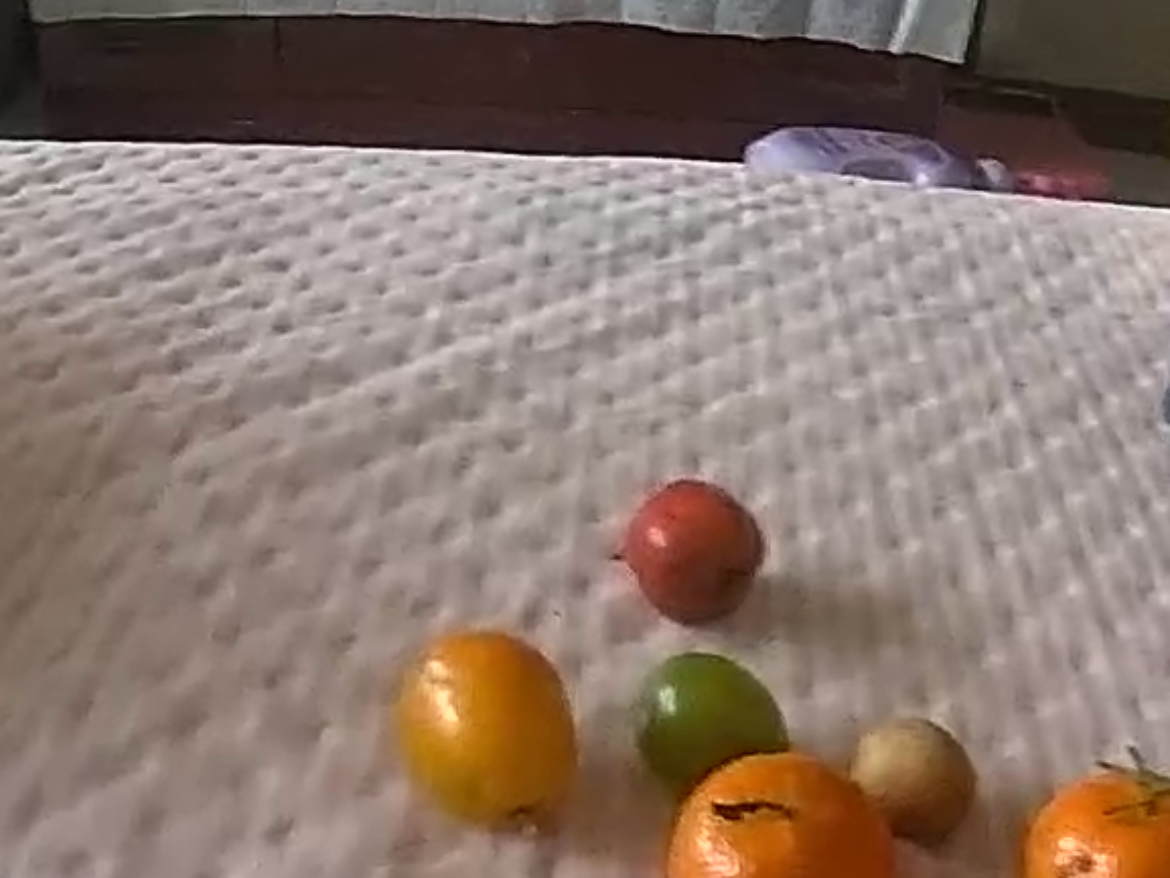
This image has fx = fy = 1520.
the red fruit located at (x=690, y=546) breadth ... 3 centimeters
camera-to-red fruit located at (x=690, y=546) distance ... 34 centimeters
